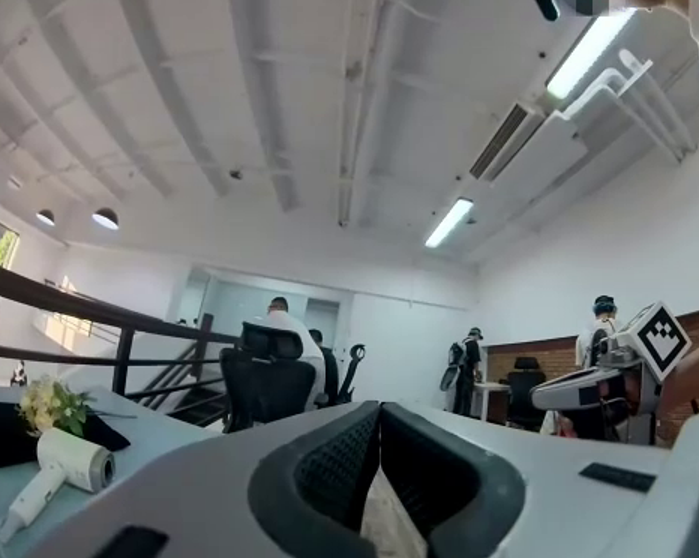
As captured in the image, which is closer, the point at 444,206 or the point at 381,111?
the point at 381,111

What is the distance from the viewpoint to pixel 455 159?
2.55 meters

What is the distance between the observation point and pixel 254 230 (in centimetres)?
433.7

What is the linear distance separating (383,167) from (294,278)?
242.7cm

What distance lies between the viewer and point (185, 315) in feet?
15.05

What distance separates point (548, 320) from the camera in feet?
7.77

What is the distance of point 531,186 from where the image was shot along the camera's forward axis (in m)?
1.83

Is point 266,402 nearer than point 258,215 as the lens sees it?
Yes

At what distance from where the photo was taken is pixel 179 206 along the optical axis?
14.273 feet

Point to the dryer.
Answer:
[66, 465]

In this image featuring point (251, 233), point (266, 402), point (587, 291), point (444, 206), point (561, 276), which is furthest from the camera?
point (251, 233)

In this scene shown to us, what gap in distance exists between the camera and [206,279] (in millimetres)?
5199

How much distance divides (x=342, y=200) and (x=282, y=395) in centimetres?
326.6

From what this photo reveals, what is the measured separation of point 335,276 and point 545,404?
4.05m

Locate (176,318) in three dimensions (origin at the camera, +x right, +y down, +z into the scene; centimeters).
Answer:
(-350.1, 75.7, 400.9)

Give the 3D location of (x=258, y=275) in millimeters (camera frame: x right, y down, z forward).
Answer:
(-1701, -77, 4150)

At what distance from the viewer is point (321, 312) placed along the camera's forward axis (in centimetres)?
570.1

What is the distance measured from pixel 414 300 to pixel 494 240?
187.9 cm
